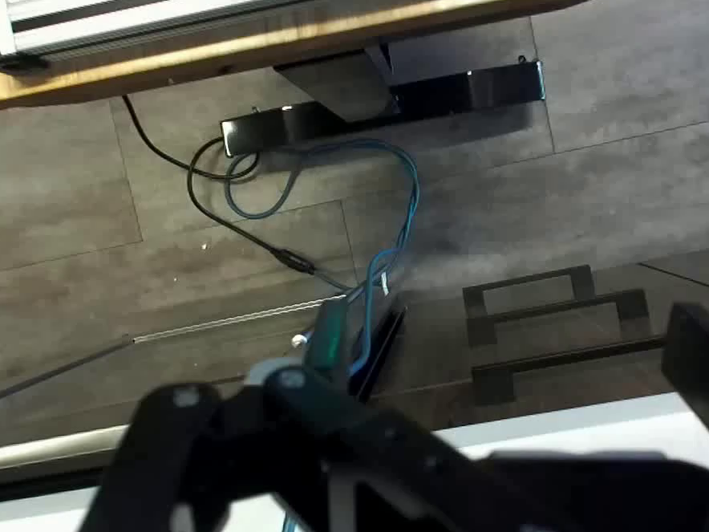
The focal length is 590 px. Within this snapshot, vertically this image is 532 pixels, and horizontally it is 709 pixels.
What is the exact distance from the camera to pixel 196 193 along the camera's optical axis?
127.5 centimetres

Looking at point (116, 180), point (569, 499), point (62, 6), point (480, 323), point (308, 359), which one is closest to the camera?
point (569, 499)

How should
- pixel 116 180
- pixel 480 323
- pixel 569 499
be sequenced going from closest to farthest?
pixel 569 499
pixel 480 323
pixel 116 180

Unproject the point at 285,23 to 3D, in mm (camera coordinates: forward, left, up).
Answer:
(451, 52, 184)

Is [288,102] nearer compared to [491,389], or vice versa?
[491,389]

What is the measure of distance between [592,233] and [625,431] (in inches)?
33.50

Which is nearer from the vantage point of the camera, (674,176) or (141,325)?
(674,176)

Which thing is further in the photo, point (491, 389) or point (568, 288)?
point (568, 288)

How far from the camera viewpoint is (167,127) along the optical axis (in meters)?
1.267

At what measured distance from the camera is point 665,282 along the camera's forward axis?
2.795 ft

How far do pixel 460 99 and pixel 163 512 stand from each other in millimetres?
1134

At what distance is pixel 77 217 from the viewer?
1326mm

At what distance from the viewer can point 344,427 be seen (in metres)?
0.094

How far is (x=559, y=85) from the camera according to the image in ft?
3.741

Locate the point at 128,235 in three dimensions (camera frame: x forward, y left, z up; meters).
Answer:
(1.310, 0.485, 0.066)

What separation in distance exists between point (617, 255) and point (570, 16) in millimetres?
481

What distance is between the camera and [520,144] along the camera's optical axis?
3.822 ft

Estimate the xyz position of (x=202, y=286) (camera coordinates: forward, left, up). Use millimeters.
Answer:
(1294, 325, -45)

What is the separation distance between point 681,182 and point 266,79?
2.819 feet

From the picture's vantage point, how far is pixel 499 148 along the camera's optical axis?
117.3 centimetres

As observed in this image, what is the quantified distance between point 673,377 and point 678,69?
1.170m

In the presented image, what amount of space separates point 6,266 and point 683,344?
4.889ft

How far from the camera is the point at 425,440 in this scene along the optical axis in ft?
0.296
